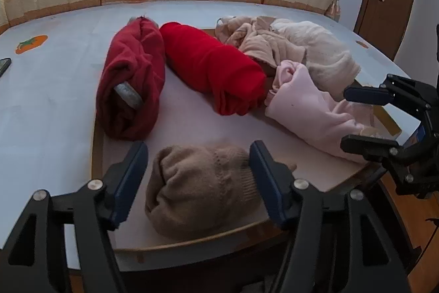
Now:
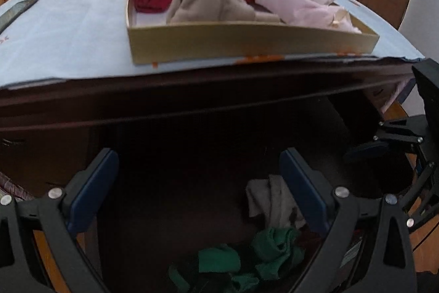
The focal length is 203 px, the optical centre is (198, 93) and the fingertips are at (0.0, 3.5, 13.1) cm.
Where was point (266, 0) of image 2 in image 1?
[281, 117]
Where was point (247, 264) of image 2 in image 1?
out of view
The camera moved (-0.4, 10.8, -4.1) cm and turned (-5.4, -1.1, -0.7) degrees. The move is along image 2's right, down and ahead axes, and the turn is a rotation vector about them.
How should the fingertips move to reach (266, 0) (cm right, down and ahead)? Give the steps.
Same point in image 1: (281, 117)
Lens distortion: too large to triangulate
Depth ~ 19.9 cm
Right of the camera ~ 7.6 cm
Down from the camera ~ -10.3 cm
From the fingertips = (right, down, depth) - fingertips = (7.6, -10.3, 19.9) - (0.0, 3.5, 13.1) = (7.6, -13.8, 6.8) cm
Between the fingers? no
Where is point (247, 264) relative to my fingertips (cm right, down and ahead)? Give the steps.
Same point in image 1: out of view, so can't triangulate
Depth ~ 13.5 cm
Right of the camera ~ 4.6 cm
Down from the camera ~ 15.9 cm
From the fingertips = (right, down, depth) - fingertips = (4.6, 15.9, 13.5) - (0.0, 3.5, 13.1) = (4.6, 12.4, 0.4) cm
Between the fingers? no
